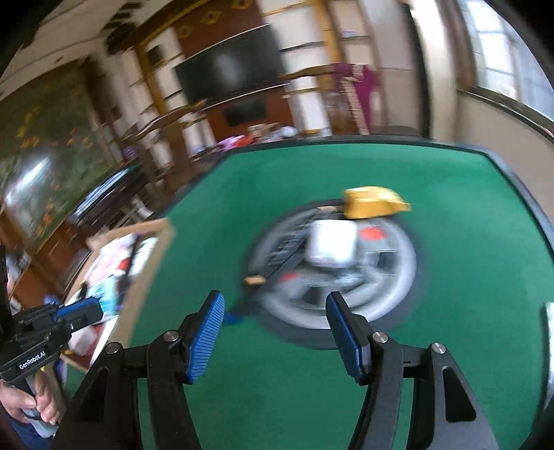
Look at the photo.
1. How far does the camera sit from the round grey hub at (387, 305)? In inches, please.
I'd estimate 7.1 in.
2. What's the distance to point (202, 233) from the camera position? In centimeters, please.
Around 35.9 cm.
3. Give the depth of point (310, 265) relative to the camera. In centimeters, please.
24.3 cm.
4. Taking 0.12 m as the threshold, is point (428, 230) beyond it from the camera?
yes
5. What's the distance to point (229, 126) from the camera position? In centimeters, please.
About 220.3 cm.
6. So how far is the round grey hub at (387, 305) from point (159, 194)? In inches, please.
Approximately 37.1 in.
